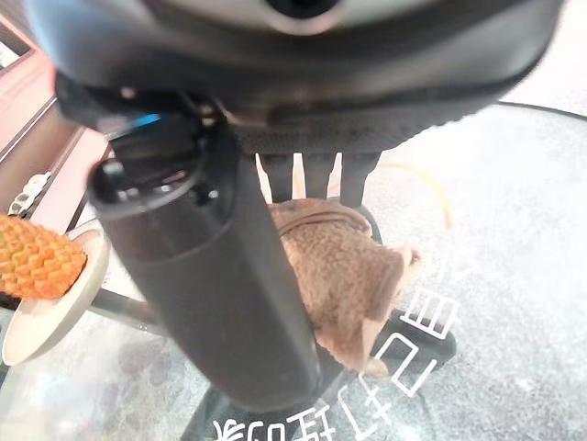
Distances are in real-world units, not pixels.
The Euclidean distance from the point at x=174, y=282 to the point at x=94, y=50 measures 1.7 inches.
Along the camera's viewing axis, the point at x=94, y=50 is 1.6 inches out.
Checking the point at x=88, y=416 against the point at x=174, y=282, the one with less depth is the point at x=174, y=282.
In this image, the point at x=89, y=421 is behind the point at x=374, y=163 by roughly 7.5 inches.
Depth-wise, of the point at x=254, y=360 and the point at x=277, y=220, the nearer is the point at x=254, y=360.
